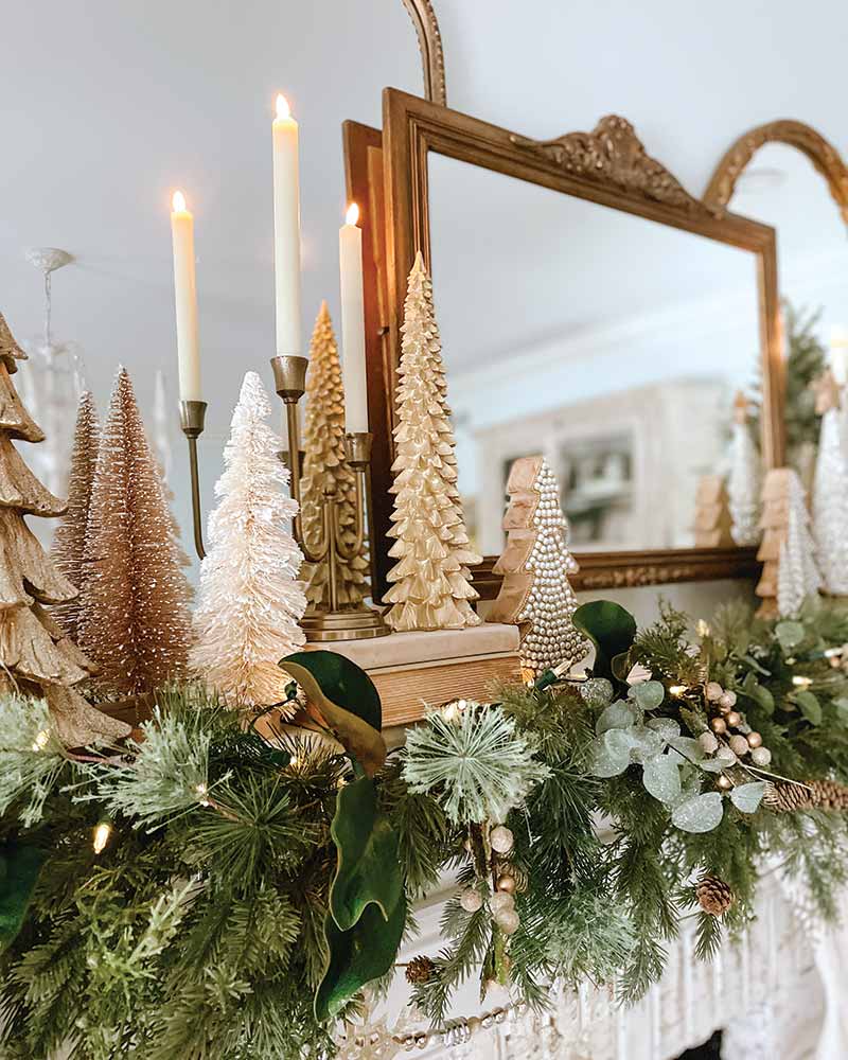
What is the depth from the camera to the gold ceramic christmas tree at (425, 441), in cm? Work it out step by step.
Edge pixels: (421, 253), (421, 630)
Real size across the view ≈ 35.5 cm
Size in pixels = 630 - 253 = 377 px
Focal length ≈ 790 px
Distance = focal length × real size / size in pixels = 790 × 35.5 / 377 = 74.4 cm
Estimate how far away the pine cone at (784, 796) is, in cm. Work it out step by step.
Edge pixels: (763, 796), (812, 796)
Real size across the view ≈ 4.3 cm
Size in pixels = 812 - 763 = 49 px
Distance = focal length × real size / size in pixels = 790 × 4.3 / 49 = 69.3 cm
